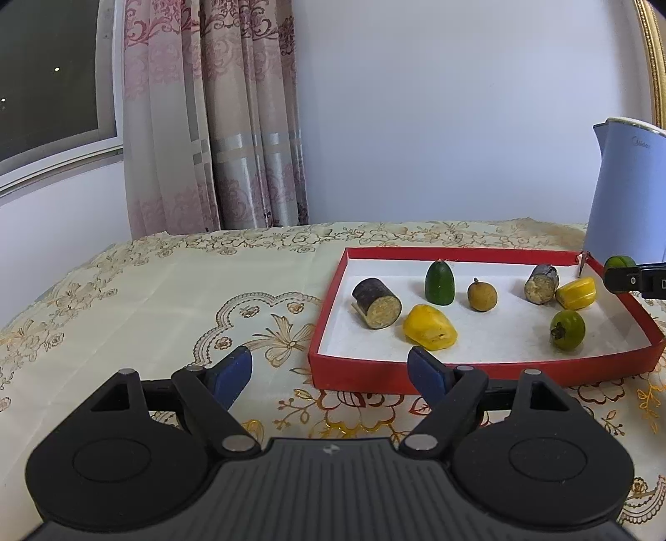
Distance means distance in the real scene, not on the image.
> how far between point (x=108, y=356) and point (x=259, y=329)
Estimated: 0.163 metres.
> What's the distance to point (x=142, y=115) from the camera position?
Looks like 0.606 metres.
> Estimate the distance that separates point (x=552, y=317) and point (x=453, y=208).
Approximately 0.857 metres.
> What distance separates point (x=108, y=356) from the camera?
Estimated at 0.245 metres.
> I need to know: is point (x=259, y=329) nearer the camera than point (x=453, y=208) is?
Yes.
